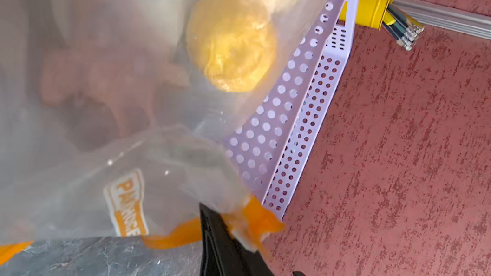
Please check if the yellow fruit at column 232, row 36's width goes beyond 0.03 m. Write 1 for yes and 0 for no.
Answer: 1
